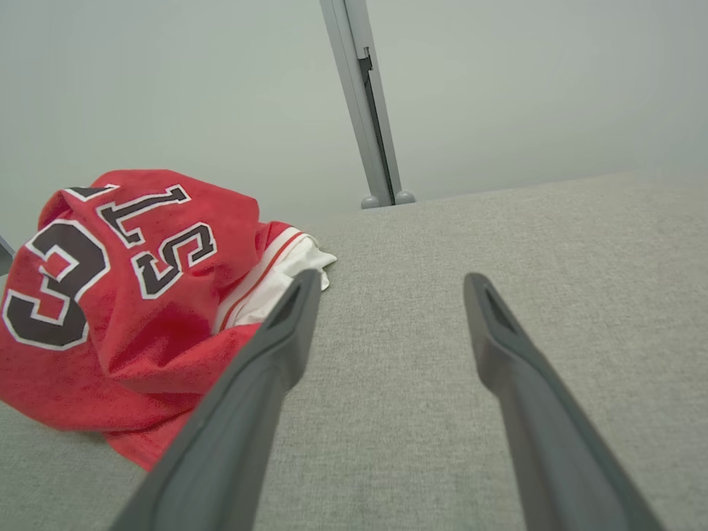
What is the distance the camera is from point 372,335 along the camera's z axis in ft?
0.823

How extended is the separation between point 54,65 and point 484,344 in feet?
3.051

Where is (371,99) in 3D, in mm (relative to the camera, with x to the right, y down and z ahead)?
(31, -293, 632)

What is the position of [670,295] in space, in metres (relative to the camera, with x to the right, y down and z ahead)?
(0.208, 0.020, 0.212)

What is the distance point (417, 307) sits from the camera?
10.28 inches

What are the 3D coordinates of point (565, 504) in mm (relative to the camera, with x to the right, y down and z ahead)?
(31, 36, 50)

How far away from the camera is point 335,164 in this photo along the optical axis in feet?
2.310

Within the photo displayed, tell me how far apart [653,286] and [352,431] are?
0.719ft

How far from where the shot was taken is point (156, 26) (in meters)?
0.619

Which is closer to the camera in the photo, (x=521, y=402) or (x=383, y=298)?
(x=521, y=402)

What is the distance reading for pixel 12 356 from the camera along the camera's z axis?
20.9 cm

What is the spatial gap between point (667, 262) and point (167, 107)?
0.794 meters

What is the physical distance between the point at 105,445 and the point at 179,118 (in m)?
0.635

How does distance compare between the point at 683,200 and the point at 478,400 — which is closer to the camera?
the point at 478,400

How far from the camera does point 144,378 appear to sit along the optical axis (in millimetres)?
187

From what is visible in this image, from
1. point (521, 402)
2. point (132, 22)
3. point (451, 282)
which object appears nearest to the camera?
point (521, 402)

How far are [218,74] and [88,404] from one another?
597 millimetres

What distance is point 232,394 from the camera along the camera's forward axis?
0.072 m

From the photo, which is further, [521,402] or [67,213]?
[67,213]

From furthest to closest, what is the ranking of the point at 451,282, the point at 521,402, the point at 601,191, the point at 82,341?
the point at 601,191 → the point at 451,282 → the point at 82,341 → the point at 521,402

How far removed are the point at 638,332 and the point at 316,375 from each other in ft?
0.660

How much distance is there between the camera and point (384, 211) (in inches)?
16.74

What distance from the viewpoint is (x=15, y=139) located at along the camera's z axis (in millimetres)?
810
